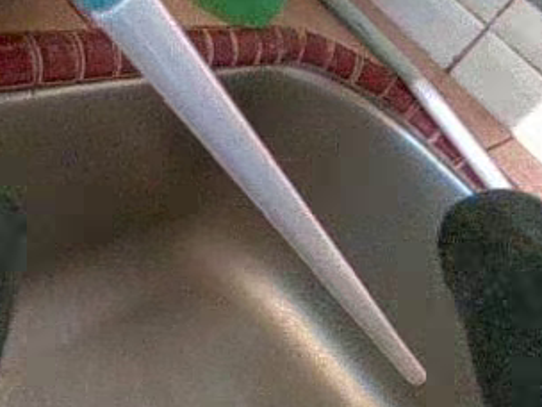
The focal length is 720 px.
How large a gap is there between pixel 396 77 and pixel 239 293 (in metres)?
0.153

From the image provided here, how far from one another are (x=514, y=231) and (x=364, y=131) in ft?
1.002

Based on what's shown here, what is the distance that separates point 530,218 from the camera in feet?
0.300

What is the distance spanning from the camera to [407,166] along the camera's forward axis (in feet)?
1.290

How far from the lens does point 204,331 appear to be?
0.406 metres

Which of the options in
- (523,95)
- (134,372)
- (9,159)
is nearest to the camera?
(9,159)

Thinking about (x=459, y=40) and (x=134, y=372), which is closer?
(x=134, y=372)

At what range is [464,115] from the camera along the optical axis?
1.403ft

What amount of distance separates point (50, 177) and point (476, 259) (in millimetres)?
210

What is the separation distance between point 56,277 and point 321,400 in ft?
0.571

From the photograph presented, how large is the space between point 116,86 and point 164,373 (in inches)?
6.66

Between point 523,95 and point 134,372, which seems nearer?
point 134,372

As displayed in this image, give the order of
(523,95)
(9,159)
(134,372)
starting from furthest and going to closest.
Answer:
1. (523,95)
2. (134,372)
3. (9,159)

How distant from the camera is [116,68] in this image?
264 millimetres

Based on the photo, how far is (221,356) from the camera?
1.324 ft

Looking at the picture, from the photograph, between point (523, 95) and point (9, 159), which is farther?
point (523, 95)

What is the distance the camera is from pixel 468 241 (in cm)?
10.0

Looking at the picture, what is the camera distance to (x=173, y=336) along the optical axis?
391mm

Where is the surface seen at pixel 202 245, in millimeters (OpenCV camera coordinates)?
(-41, 24, 421)

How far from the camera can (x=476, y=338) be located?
0.318 ft

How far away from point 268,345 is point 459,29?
0.223m

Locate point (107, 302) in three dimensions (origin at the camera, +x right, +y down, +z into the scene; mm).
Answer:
(-86, 52, 370)

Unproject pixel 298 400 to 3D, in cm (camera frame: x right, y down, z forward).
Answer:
(1.4, 11.1, 41.6)
